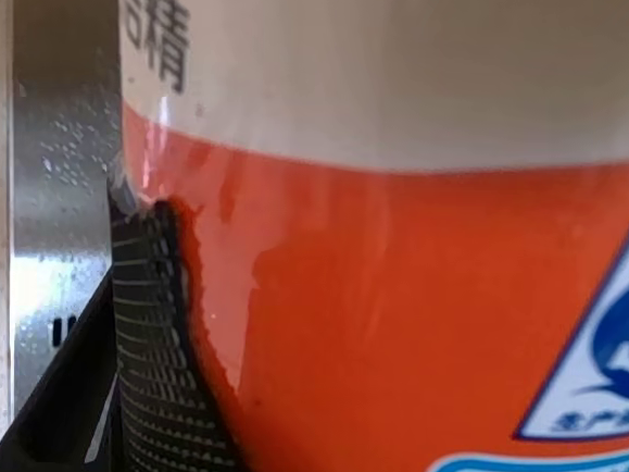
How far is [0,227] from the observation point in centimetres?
33.8

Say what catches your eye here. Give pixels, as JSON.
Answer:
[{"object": "orange bottle", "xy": [418, 322]}]

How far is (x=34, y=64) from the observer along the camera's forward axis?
328 mm

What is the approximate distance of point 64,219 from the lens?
1.168 ft

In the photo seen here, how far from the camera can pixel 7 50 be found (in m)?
0.320

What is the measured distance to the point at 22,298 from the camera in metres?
0.354

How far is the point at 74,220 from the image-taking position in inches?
14.15
